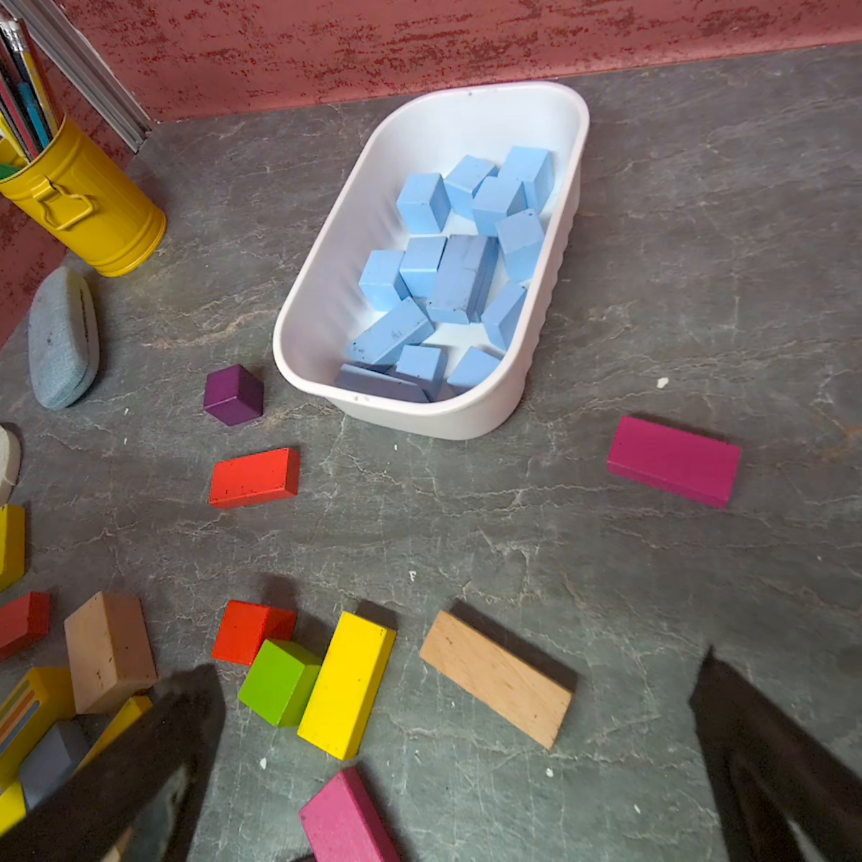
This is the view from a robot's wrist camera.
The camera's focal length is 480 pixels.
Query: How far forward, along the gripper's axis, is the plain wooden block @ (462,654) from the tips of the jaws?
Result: About 10.7 centimeters
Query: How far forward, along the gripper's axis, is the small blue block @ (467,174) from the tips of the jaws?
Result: About 34.3 centimeters
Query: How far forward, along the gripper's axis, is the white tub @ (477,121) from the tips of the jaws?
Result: About 36.1 centimeters
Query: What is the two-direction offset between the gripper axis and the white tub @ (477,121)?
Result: Right: 1.6 centimeters; up: 11.5 centimeters
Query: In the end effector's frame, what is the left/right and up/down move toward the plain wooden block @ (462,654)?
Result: Right: 0.4 centimeters; down: 11.9 centimeters
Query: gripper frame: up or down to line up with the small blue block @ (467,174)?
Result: Up
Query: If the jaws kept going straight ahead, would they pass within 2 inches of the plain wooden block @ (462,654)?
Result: No
